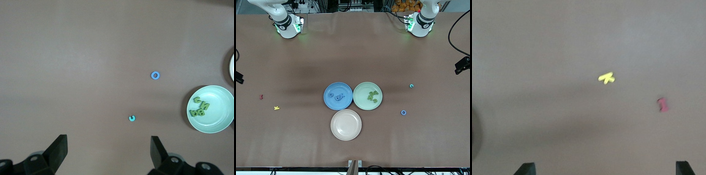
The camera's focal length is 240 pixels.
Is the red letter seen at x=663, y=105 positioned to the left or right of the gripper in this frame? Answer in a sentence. The red letter seen at x=663, y=105 is positioned to the gripper's right.
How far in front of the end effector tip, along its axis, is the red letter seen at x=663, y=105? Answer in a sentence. The red letter seen at x=663, y=105 lies ahead of the gripper tips, along the gripper axis, by 40 cm.
